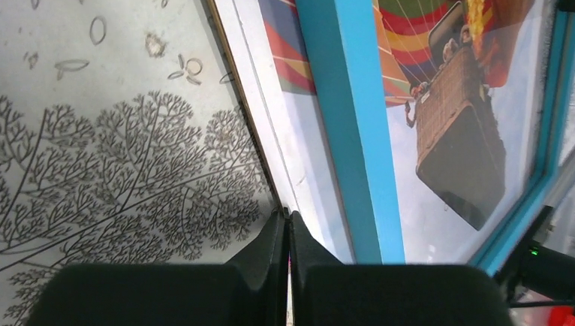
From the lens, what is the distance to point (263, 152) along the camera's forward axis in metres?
0.14

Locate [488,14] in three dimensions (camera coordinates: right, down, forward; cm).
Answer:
(14.5, -10.7, 23.2)

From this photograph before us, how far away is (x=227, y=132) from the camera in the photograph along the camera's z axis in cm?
12.5

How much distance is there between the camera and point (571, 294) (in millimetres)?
386

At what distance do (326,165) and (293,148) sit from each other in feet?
0.08

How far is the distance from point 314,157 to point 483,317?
126 millimetres

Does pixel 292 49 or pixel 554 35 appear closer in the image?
pixel 292 49

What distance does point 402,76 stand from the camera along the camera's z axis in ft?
0.61

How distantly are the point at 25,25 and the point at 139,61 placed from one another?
1.10 inches

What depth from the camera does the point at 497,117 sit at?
285mm

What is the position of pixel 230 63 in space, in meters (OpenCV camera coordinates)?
(-0.021, -0.036, 0.119)

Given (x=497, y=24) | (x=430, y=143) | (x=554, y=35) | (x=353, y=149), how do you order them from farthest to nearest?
(x=554, y=35) > (x=497, y=24) > (x=430, y=143) > (x=353, y=149)

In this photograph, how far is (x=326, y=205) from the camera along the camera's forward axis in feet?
0.55

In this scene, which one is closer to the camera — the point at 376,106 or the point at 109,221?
the point at 109,221

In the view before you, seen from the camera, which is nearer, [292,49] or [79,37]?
[79,37]

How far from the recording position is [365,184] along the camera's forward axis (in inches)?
5.96

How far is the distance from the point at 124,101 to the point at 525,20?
32.7cm

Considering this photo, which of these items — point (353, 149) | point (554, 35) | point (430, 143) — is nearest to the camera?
point (353, 149)

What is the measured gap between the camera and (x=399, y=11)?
17.0cm

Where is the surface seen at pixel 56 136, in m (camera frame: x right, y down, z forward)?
(-0.066, -0.008, 0.093)

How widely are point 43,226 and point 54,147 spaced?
2.4 cm

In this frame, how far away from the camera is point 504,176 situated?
32.5cm

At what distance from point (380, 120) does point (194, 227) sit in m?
0.09
